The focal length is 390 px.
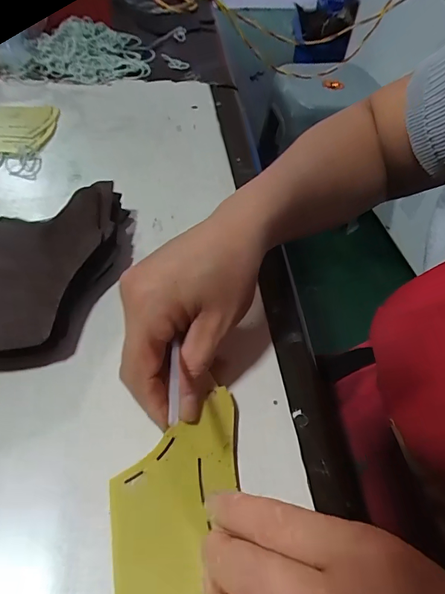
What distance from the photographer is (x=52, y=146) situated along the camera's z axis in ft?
1.333

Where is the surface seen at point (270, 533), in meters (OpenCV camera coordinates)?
(0.020, 0.098, 0.162)

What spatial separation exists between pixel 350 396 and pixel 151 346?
223 mm

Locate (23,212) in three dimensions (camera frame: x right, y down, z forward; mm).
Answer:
(-176, -75, 344)

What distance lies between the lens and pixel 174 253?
217mm

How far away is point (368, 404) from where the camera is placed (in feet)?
1.113

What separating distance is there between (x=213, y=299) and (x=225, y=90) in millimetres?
415

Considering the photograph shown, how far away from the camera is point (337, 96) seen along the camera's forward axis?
1286mm

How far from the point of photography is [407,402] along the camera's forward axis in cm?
20.0

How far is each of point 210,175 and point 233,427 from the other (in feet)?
0.825

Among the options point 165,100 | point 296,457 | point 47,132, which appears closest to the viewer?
point 296,457

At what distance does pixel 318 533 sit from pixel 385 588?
0.028 m

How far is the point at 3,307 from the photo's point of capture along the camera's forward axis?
9.61 inches

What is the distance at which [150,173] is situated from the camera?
1.283ft

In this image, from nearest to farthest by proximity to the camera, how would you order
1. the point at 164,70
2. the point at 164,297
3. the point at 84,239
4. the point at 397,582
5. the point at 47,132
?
the point at 397,582, the point at 164,297, the point at 84,239, the point at 47,132, the point at 164,70

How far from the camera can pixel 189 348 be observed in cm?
21.6

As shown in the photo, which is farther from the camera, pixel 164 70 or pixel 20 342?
pixel 164 70

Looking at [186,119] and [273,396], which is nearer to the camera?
[273,396]

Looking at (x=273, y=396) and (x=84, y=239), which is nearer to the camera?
(x=273, y=396)

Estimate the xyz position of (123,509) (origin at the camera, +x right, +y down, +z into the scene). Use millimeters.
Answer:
(-51, 109, 201)

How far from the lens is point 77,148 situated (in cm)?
40.7

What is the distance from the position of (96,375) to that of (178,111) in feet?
1.132

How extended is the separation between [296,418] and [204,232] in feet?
0.427
